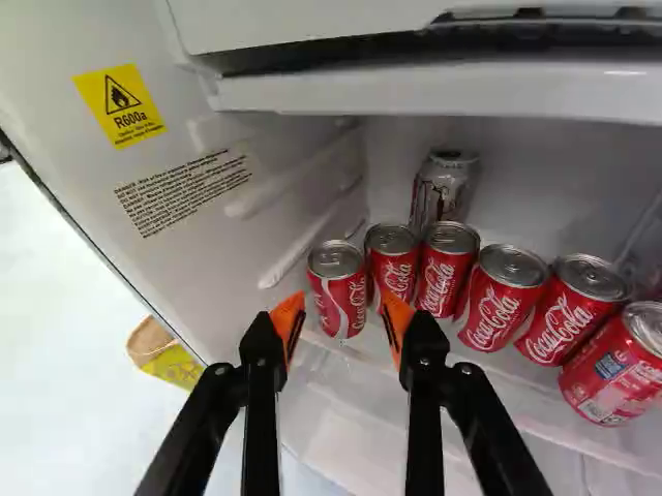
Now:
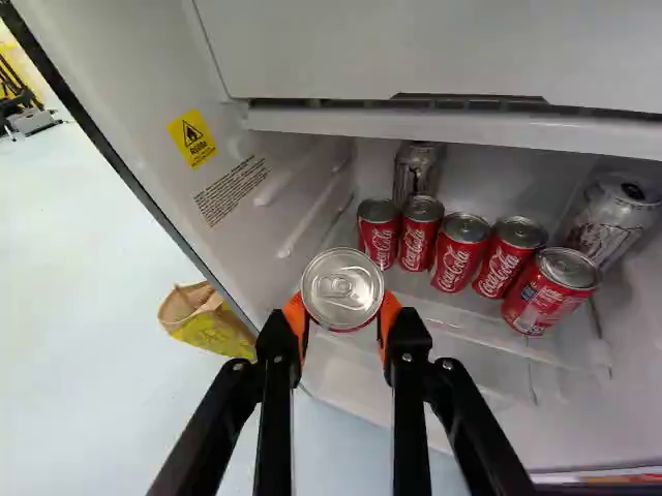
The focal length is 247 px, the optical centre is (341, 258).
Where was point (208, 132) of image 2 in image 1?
[151, 102]
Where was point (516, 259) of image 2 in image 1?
[589, 315]
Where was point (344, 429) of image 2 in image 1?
out of view
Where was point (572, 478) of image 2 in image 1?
out of view
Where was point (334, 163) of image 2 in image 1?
[342, 177]
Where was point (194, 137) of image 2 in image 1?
[125, 104]
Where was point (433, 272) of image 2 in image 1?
[463, 322]
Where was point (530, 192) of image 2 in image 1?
[580, 228]
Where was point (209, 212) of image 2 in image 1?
[143, 215]
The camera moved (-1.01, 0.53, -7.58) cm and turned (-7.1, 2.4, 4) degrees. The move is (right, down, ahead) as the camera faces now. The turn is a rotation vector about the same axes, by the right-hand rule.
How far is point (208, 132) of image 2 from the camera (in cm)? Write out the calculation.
Same point in image 1: (151, 102)
Lens distortion: small
With the camera's turn undone = (151, 102) rotated by (7.1, -2.4, -4) degrees = (102, 65)
Shift in x = 102 - 208 = -106 px
Pixels from centre = 102 - 341 = -239 px
Depth = (focal length * move right - pixels from centre * move ahead) / shift = (247 * (-1.01) - (-239) * (-7.58)) / (-106) = (-249.47 - 1811.62) / (-106) = -2061.09 / (-106) = 19.4 cm
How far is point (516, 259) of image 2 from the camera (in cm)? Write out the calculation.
Same point in image 1: (589, 315)
Lens distortion: small
With the camera's turn undone = (589, 315) rotated by (7.1, -2.4, -4) degrees = (568, 266)
Shift in x = 568 - 516 = 52 px
Pixels from centre = 568 - 341 = 227 px
Depth = (focal length * move right - pixels from centre * move ahead) / shift = (247 * (-1.01) - 227 * (-7.58)) / 52 = (-249.47 - (-1720.66)) / 52 = 1471.19 / 52 = 28.3 cm
